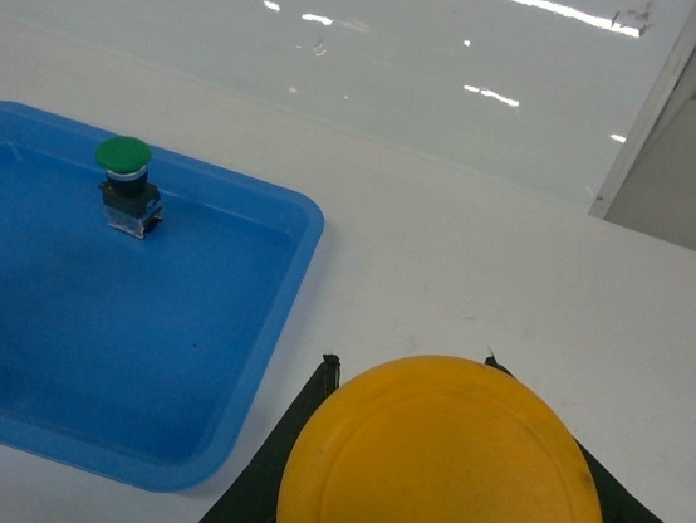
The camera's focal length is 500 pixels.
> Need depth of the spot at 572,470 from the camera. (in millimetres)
about 66 mm
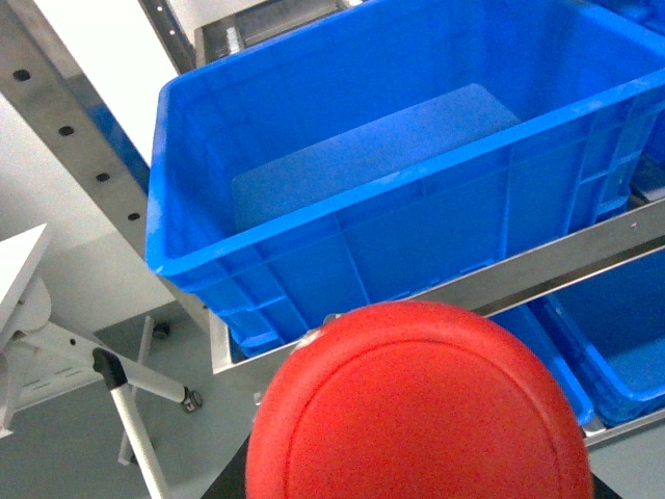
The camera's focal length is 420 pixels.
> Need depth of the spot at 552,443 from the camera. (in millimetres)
about 70 mm
